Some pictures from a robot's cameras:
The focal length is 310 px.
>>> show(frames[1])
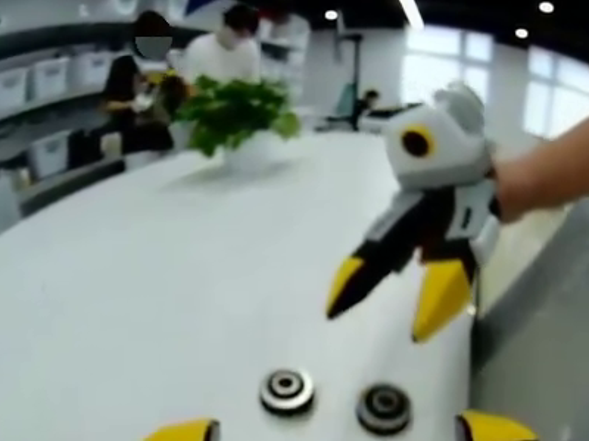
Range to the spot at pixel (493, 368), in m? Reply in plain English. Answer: The depth of the spot at pixel (493, 368) is 0.241 m.
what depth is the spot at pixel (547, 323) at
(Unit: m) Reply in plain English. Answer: The camera is separated from the spot at pixel (547, 323) by 0.203 m.
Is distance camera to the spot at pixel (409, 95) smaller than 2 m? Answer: No.
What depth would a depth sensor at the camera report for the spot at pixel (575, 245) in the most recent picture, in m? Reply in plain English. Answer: From where the picture was taken, the spot at pixel (575, 245) in the most recent picture is about 0.200 m away.
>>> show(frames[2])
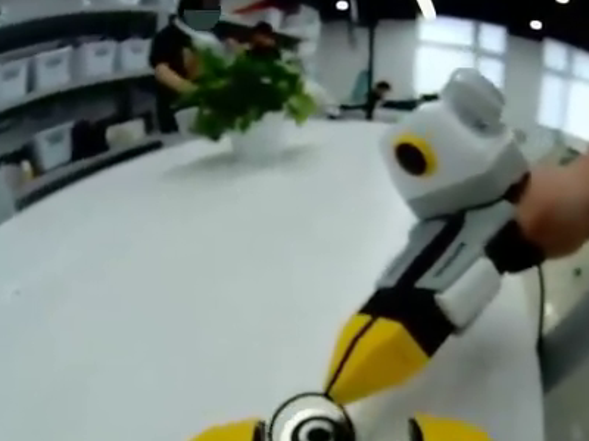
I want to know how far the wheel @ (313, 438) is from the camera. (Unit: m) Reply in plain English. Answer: The picture puts the wheel @ (313, 438) at a depth of 0.136 m.
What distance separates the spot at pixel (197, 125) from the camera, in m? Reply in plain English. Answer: Along the camera's viewing axis, the spot at pixel (197, 125) is 0.775 m out.
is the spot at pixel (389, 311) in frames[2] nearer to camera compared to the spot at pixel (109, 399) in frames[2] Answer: Yes.
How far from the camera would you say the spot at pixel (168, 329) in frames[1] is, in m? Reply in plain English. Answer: The picture puts the spot at pixel (168, 329) in frames[1] at a depth of 0.307 m.
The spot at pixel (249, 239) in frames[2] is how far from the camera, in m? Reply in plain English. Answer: The spot at pixel (249, 239) in frames[2] appears at a camera distance of 0.394 m.
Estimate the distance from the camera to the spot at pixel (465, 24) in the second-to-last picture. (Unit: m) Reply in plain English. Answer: The camera sees the spot at pixel (465, 24) in the second-to-last picture at a depth of 3.753 m.
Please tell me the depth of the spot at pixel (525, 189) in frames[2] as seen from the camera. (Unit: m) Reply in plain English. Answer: The depth of the spot at pixel (525, 189) in frames[2] is 0.149 m.
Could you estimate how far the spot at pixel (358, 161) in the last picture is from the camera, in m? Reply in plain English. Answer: The depth of the spot at pixel (358, 161) in the last picture is 0.785 m.
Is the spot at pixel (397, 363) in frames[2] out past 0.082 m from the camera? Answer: Yes.
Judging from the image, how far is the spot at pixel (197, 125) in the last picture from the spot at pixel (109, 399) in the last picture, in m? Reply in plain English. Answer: The spot at pixel (109, 399) in the last picture lies at a distance from the spot at pixel (197, 125) in the last picture of about 0.716 m.
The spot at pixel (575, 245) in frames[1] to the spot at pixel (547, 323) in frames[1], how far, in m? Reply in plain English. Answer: Measured point to point, the spot at pixel (575, 245) in frames[1] and the spot at pixel (547, 323) in frames[1] are 0.078 m apart.
